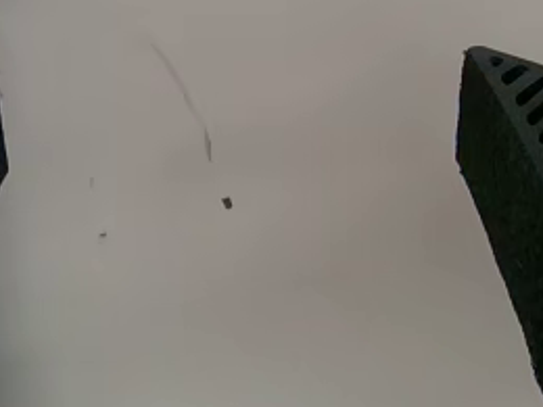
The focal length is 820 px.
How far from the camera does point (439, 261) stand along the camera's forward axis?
0.337 meters

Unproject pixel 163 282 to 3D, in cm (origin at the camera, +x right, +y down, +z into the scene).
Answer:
(-4.6, 3.3, 35.9)

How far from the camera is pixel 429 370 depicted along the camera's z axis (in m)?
0.314

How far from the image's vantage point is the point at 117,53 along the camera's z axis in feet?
1.460

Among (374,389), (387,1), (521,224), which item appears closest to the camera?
(521,224)

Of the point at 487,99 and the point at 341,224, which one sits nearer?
the point at 487,99

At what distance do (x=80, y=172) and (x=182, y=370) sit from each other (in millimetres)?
120

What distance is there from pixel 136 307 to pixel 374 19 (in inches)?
7.45

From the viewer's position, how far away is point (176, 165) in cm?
39.2

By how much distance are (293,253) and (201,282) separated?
0.041 m

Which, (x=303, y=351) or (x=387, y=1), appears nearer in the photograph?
(x=303, y=351)

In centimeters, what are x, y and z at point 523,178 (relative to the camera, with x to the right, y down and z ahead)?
(3.3, -0.3, 10.6)

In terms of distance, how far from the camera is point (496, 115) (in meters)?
0.116

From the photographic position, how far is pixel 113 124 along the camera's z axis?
0.415 m

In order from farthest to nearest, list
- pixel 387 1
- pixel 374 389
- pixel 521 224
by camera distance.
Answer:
pixel 387 1
pixel 374 389
pixel 521 224

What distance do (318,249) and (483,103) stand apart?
232 mm

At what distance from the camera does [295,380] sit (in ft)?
1.060

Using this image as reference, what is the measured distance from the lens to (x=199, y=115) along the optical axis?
40.7cm

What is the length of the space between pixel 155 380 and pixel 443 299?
0.118 metres

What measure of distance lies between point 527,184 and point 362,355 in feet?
0.740

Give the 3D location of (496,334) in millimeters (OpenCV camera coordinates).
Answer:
(85, 49, 315)

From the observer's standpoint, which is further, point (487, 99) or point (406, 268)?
point (406, 268)

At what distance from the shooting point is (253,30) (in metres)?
0.432
